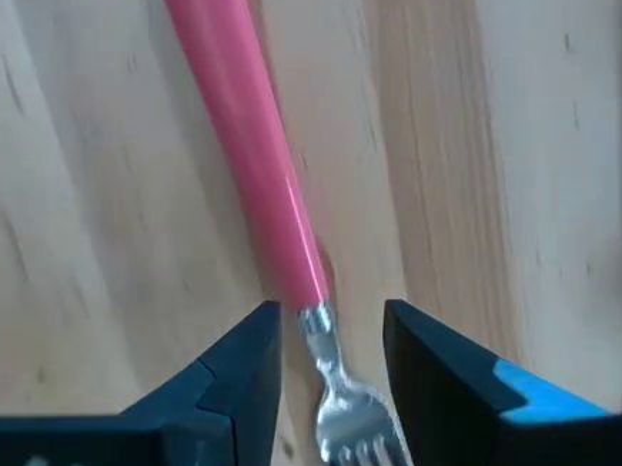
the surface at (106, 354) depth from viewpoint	14.0 cm
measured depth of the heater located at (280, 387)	Not visible
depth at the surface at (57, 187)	12.7 cm
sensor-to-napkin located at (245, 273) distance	Not in this picture
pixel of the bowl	Can't see any bowl
